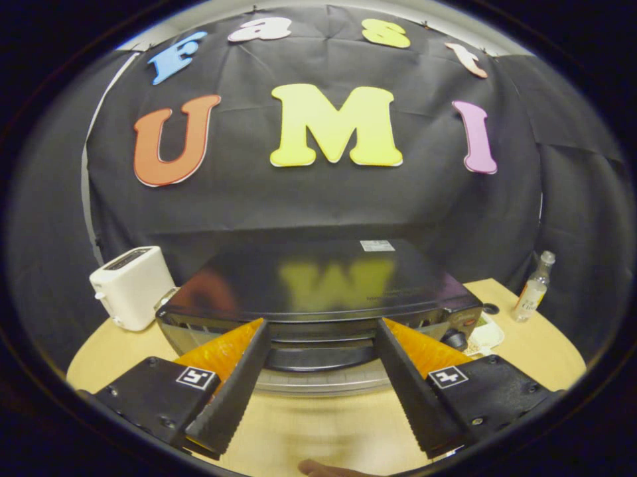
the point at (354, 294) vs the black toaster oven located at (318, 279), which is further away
the black toaster oven located at (318, 279)
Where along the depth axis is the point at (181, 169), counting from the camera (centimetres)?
approx. 46.5 centimetres
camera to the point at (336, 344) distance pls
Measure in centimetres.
approx. 15.2 centimetres
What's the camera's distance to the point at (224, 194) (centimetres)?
approx. 50.0 centimetres
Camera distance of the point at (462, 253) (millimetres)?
approx. 595 millimetres
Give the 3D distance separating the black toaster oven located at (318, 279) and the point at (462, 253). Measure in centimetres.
approx. 60.6 centimetres
